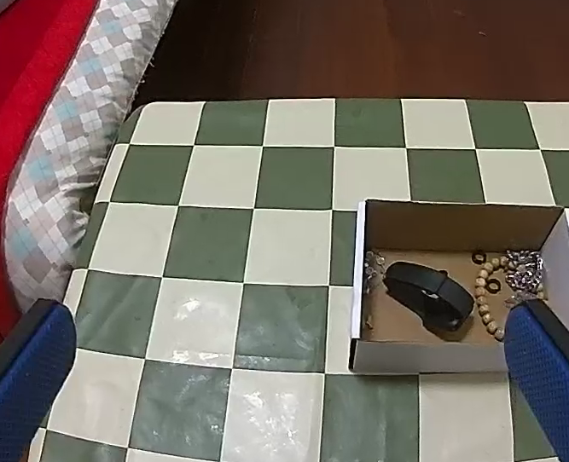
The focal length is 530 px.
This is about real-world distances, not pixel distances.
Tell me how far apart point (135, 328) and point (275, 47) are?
1064 millimetres

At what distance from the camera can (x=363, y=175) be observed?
0.523 metres

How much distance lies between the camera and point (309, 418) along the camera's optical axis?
1.307 feet

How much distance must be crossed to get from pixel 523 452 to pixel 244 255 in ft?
0.988

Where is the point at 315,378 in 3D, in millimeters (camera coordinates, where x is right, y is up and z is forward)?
(25, -121, 417)

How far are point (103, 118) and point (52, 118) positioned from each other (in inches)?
2.80

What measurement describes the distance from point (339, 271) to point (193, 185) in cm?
17.7

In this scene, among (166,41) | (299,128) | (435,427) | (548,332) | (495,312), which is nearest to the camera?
(548,332)

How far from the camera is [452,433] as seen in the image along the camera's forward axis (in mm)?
380

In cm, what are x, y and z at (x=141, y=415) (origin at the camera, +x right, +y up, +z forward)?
(-11.7, -15.6, 40.6)

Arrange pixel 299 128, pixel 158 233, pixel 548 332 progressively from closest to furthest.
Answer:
pixel 548 332
pixel 158 233
pixel 299 128

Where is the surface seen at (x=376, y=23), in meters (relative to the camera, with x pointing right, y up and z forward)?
(0.261, 0.576, 1.369)

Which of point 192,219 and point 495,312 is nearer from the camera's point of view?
point 495,312

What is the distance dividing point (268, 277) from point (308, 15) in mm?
1147

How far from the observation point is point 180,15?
145.2cm

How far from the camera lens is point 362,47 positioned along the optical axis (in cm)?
131.2

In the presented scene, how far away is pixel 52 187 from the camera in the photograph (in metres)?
0.534

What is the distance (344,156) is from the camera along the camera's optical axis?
538 millimetres

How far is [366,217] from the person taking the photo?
434 millimetres

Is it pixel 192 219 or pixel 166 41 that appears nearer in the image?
pixel 192 219

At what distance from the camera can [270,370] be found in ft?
1.388

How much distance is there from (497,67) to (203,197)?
1.037 metres
